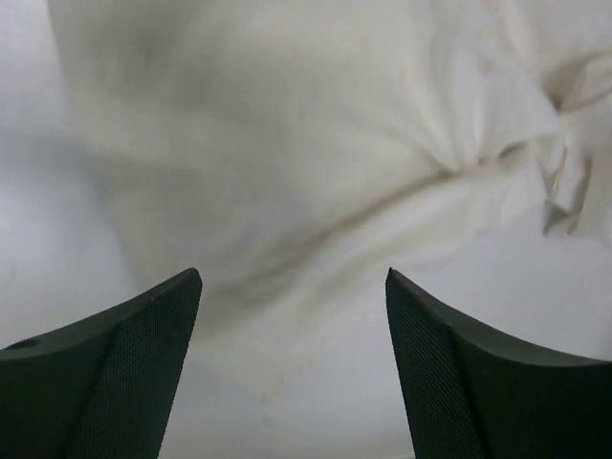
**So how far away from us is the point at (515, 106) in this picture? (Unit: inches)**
10.5 inches

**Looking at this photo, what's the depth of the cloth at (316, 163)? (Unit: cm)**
21.4 centimetres

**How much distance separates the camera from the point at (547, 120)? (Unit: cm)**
28.9 centimetres

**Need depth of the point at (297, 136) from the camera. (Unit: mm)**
202 millimetres

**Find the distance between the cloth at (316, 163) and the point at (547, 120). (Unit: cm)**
20.3 centimetres

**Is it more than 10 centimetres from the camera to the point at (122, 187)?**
yes

